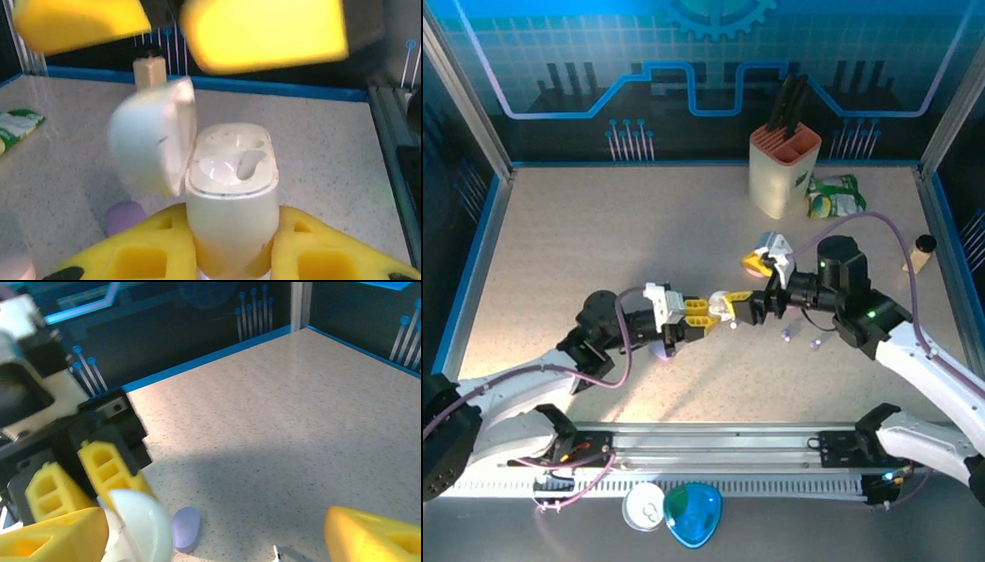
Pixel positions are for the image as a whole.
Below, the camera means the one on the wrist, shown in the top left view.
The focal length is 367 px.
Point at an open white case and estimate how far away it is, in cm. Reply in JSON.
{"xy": [230, 197], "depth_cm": 6.8}
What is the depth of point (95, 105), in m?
0.648
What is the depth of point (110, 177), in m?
0.469
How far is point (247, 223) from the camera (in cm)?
6.9
